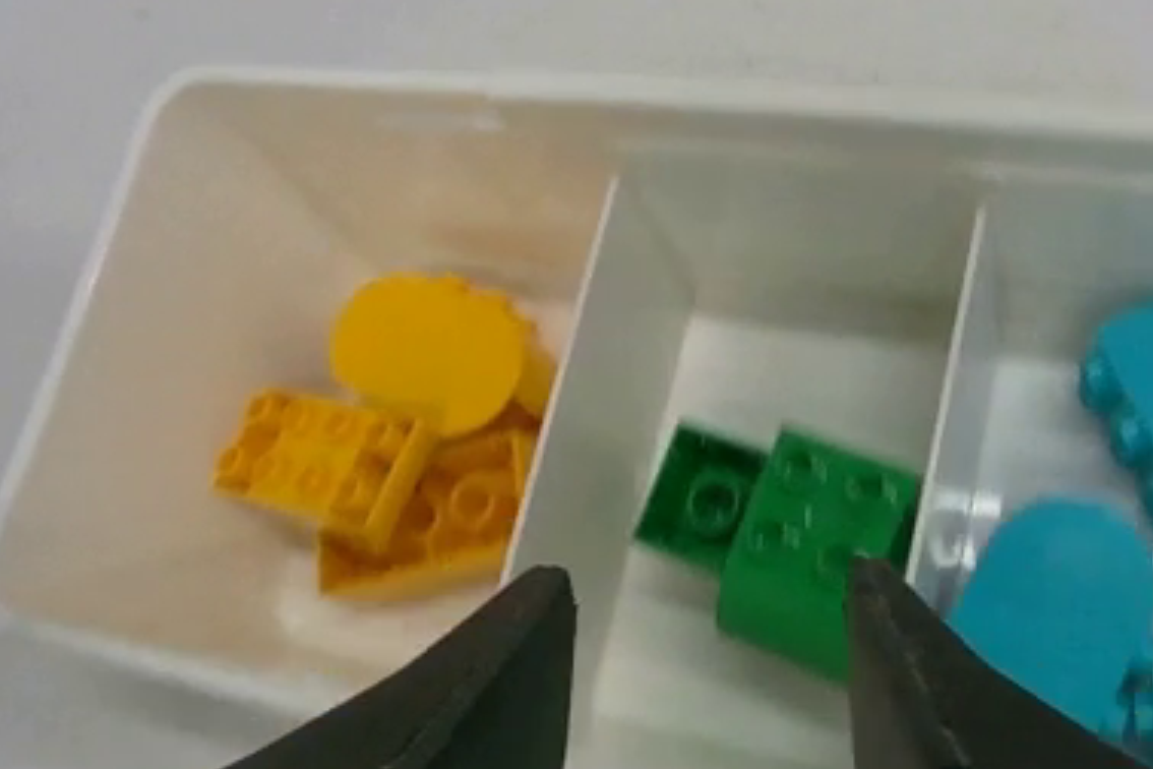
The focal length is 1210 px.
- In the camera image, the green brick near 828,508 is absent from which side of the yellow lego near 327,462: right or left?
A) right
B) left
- B
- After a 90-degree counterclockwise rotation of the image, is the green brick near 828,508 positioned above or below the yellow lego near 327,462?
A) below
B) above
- B
